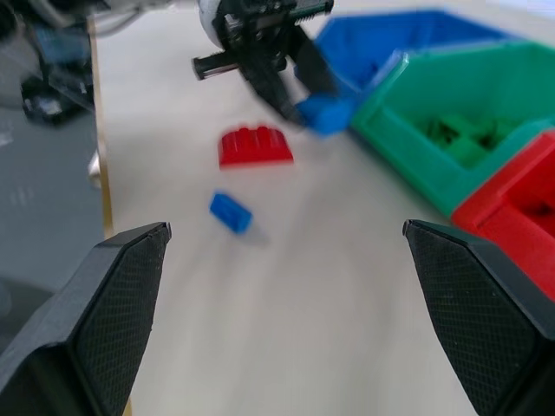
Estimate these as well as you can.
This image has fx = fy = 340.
Prompt: Which thing is bigger actually, the red block at (244,146) or the small blue block at (226,208)?
Response: the red block

Prompt: Say which is nearer to the lens: the small blue block at (226,208) or the red block at (244,146).
Response: the small blue block

Prompt: To pick up the small blue block at (226,208), how wide is it across? Give it in millimeters.
Response: about 17 millimeters

